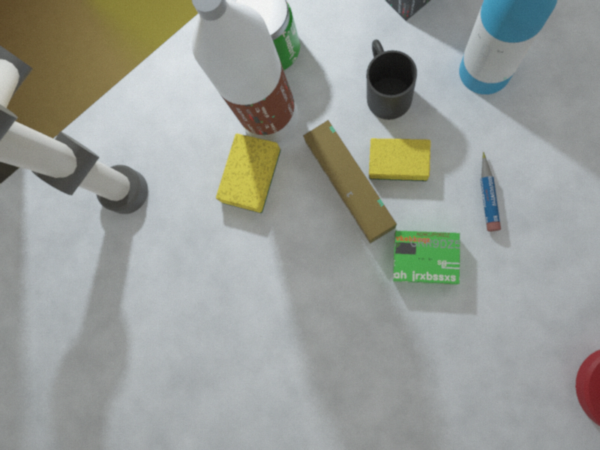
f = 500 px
camera to the bottle seen at (244, 67) distance pls
[centimetres] Reply in plain English. -> 54.4 cm or so.
camera to the point at (76, 150) distance pls
[centimetres] Reply in plain English. -> 61.3 cm or so.
camera to the marker seen at (489, 197) distance pls
[centimetres] Reply in plain English. -> 70.1 cm or so.
